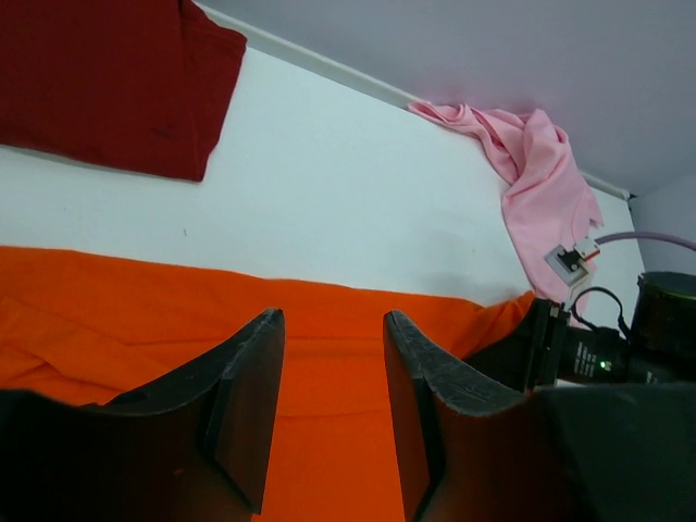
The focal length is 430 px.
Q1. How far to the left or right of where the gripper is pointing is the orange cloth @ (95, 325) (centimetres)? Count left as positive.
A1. 19

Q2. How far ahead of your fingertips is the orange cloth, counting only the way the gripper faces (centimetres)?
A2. 9

